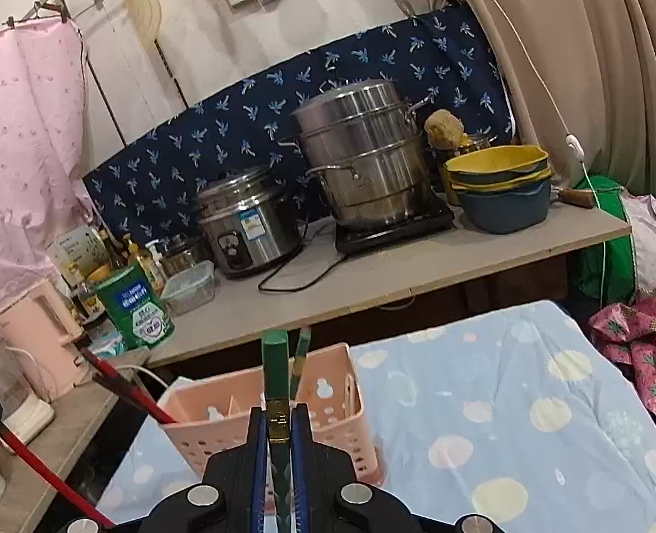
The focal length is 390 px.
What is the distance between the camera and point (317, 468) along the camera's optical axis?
0.082m

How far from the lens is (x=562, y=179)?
0.996 meters

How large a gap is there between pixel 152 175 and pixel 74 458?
3.240 feet

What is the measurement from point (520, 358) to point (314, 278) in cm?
50.5

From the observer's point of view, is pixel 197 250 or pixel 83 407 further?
pixel 197 250

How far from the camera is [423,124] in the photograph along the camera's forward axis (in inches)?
38.07

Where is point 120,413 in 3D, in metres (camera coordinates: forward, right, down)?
(0.743, -0.467, 0.325)

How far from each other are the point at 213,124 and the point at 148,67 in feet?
1.267

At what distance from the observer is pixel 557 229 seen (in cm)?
69.2

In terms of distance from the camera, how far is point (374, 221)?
876 millimetres

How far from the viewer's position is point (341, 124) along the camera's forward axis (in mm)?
788

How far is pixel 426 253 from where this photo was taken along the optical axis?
784 mm

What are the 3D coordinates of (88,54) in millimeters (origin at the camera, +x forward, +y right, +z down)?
(1114, -862, -859)

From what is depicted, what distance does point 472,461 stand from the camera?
33.5 centimetres

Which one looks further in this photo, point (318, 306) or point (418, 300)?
point (418, 300)

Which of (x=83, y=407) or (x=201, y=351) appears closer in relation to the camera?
(x=83, y=407)

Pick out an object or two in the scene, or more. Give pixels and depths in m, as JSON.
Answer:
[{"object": "green chopstick", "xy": [276, 366], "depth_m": 0.102}]

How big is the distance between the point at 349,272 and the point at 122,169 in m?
0.914
